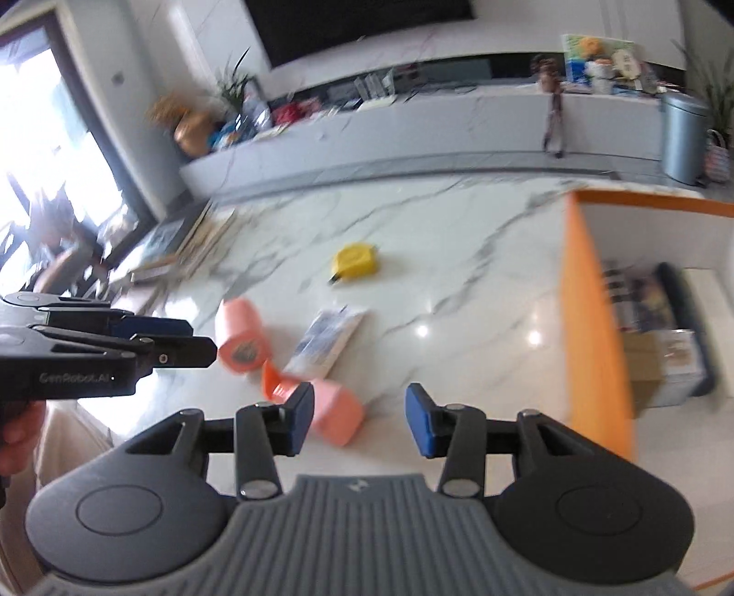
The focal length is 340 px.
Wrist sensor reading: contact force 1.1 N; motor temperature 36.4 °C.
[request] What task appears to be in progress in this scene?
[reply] Sorting tabletop items into a box
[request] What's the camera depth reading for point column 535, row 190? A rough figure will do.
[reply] 0.47 m
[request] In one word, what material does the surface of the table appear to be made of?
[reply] Marble
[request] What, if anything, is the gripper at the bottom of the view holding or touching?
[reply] The gripper is not holding or touching anything.
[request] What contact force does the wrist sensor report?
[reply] The wrist sensor reports a contact force of 1.1 N.
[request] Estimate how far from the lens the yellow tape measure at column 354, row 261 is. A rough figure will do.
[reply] 0.43 m
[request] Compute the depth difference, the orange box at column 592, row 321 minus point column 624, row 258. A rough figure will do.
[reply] -0.08 m
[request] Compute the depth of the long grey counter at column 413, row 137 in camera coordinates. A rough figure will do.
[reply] 1.62 m
